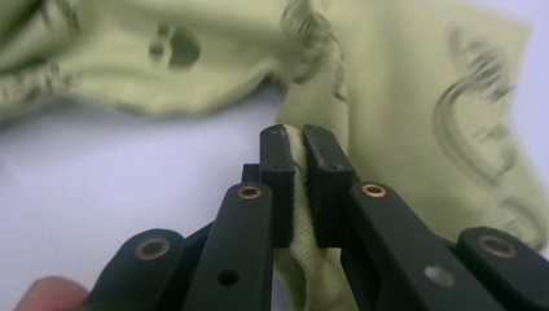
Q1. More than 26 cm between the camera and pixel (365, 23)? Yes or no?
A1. No

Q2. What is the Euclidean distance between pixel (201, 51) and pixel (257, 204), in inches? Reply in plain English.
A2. Measured in 3D, the distance from pixel (201, 51) to pixel (257, 204) is 3.8 in.

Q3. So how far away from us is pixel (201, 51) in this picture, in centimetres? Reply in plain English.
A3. The camera sees pixel (201, 51) at a depth of 13.6 cm.

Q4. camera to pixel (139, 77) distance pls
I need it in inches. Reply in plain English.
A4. From the viewpoint of this photo, pixel (139, 77) is 5.1 in away.

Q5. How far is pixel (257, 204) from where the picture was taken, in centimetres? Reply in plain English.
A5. Pixel (257, 204) lies at roughly 6.9 cm from the camera.

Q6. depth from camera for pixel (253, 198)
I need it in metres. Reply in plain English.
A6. Pixel (253, 198) sits 0.071 m from the camera.

